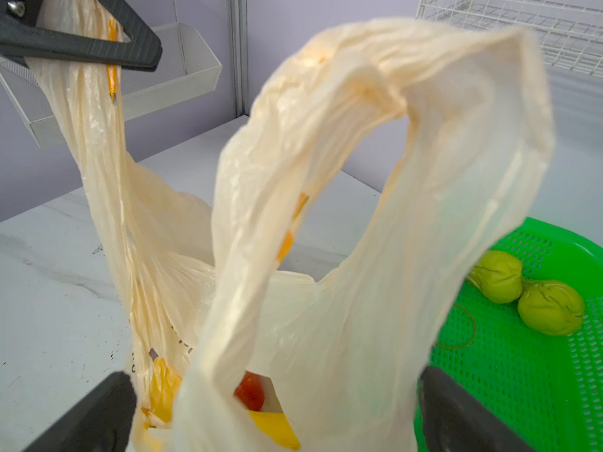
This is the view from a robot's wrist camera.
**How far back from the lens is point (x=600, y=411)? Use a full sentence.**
From the viewpoint of this photo, point (x=600, y=411) is 36 centimeters away.

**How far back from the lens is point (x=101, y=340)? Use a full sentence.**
From the viewpoint of this photo, point (x=101, y=340) is 38 centimeters away.

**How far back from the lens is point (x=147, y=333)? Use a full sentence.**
From the viewpoint of this photo, point (x=147, y=333) is 21 centimeters away.

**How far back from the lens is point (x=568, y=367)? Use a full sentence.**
From the viewpoint of this photo, point (x=568, y=367) is 41 centimeters away.

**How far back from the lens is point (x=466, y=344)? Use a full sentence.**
From the viewpoint of this photo, point (x=466, y=344) is 43 centimeters away.

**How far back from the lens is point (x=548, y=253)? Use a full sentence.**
From the viewpoint of this photo, point (x=548, y=253) is 46 centimeters away.

